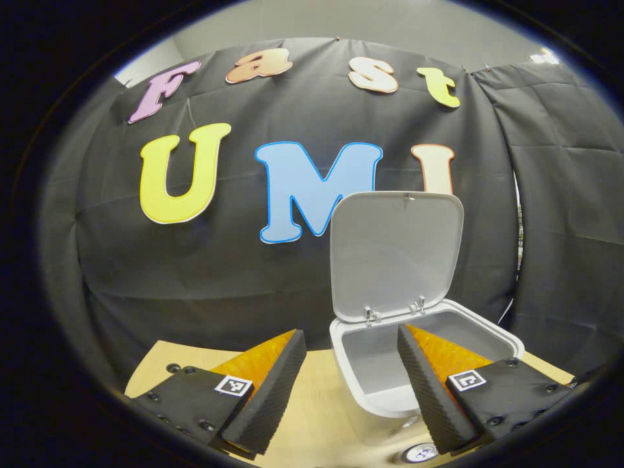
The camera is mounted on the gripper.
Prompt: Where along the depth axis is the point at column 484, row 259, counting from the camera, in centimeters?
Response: Roughly 55.8 cm.

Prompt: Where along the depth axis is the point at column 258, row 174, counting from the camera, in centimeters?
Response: Roughly 57.6 cm.

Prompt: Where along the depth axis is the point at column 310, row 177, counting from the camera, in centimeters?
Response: Roughly 59.1 cm.

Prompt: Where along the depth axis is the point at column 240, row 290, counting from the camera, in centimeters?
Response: Roughly 59.3 cm.

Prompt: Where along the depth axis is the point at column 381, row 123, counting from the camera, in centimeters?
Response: Roughly 60.7 cm.

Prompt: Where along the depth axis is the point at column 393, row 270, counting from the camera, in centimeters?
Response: Roughly 27.4 cm.

